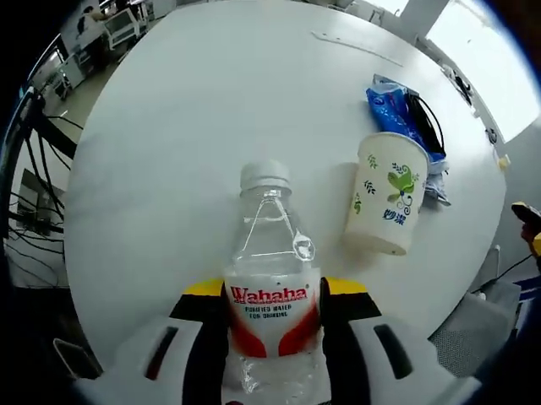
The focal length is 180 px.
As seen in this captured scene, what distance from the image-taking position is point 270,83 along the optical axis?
0.185m

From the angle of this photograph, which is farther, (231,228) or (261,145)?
(261,145)

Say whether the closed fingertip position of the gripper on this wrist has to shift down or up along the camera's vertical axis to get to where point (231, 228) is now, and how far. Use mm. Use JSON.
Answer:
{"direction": "up", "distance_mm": 29}

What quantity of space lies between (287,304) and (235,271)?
31 millimetres

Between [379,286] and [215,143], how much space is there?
0.684 ft

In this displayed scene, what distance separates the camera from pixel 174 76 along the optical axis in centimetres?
17.7

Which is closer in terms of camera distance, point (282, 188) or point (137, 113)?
point (282, 188)

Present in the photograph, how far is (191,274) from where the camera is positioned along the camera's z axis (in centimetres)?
12.2

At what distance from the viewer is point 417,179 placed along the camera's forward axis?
0.327 feet

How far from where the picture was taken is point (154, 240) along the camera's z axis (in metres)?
0.124

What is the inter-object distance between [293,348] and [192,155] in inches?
6.57

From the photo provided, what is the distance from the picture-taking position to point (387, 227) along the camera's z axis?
98 mm

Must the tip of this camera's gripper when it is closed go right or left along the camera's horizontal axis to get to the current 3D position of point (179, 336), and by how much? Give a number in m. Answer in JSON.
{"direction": "left", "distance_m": 0.036}

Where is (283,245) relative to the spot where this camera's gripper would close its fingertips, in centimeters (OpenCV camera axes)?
(0.7, -2.8, -3.6)

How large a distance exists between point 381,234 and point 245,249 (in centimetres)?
8.4

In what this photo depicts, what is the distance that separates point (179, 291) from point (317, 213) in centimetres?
13.3

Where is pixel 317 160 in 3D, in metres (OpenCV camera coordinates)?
(0.039, -0.038, 0.162)

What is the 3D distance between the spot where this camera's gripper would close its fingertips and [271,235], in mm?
47

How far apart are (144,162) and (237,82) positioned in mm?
143

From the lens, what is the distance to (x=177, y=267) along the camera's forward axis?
121 millimetres

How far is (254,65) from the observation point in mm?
194

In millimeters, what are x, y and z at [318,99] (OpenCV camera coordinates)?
(51, -124, 187)

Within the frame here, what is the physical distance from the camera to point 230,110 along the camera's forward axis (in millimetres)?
166

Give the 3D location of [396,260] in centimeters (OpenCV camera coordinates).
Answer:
(12.3, 6.1, 14.5)

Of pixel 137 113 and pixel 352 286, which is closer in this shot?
pixel 352 286

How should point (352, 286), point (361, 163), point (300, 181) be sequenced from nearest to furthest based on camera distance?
point (352, 286) → point (361, 163) → point (300, 181)

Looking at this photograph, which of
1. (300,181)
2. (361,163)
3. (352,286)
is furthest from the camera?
(300,181)
